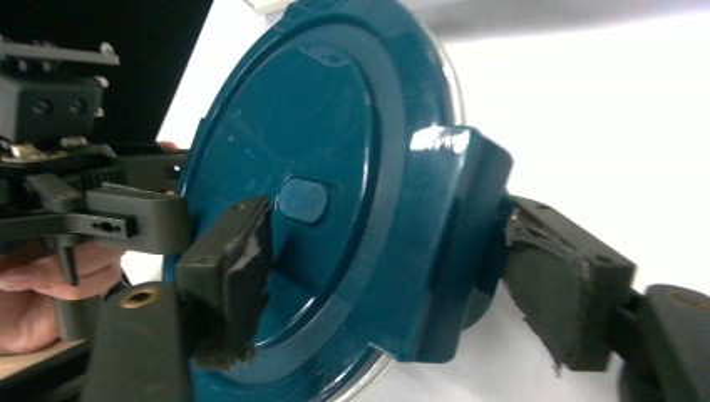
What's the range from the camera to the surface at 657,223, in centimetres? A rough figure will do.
The surface at 657,223 sits about 11 centimetres away.
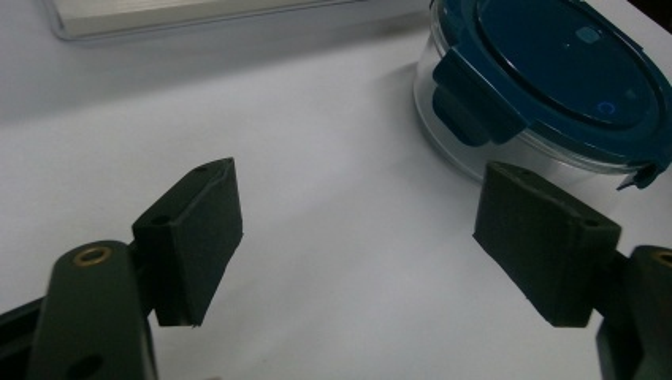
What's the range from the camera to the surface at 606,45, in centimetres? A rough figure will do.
The surface at 606,45 sits about 20 centimetres away.
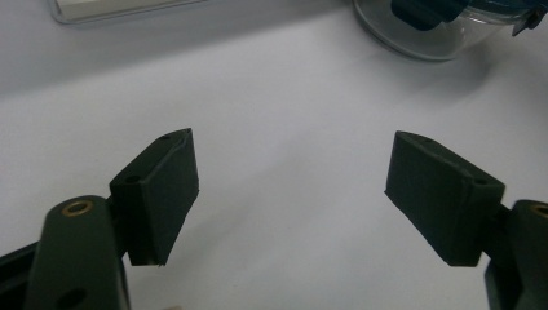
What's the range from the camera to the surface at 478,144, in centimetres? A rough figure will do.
The surface at 478,144 sits about 22 centimetres away.
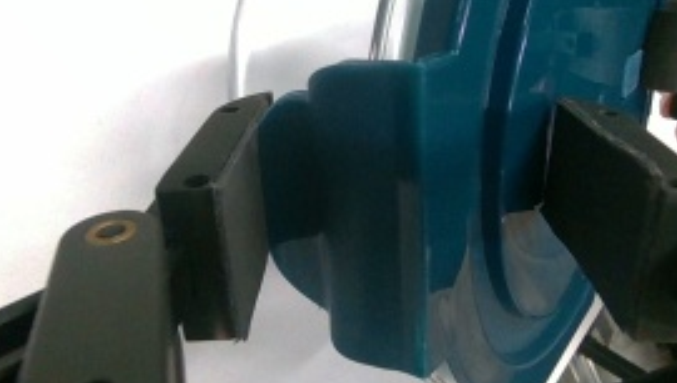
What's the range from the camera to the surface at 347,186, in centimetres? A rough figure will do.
The surface at 347,186 sits about 9 centimetres away.
